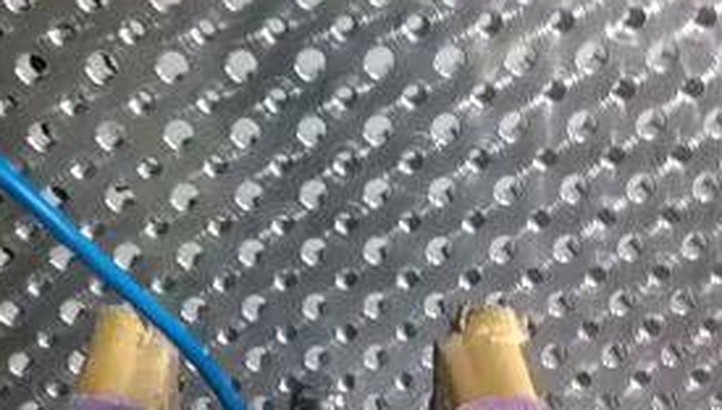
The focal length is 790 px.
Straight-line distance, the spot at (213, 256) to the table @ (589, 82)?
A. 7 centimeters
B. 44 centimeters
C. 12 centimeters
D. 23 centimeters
C

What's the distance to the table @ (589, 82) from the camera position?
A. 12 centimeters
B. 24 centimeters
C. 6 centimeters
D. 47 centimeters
B

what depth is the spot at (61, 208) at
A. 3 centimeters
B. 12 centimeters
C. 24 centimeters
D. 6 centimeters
C

